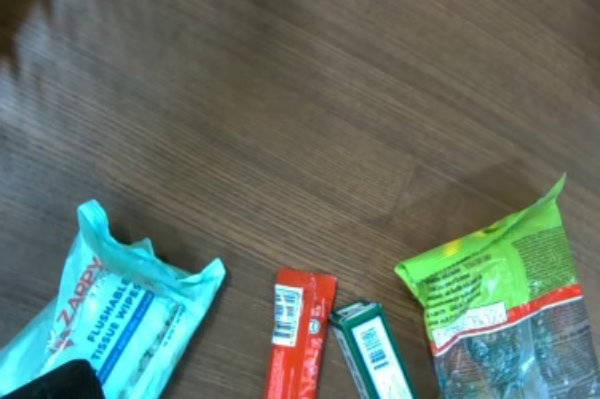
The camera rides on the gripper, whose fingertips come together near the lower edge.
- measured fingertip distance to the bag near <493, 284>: 22.4 centimeters
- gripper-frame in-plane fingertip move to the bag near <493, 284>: 7.8 centimeters right, then 10.3 centimeters down
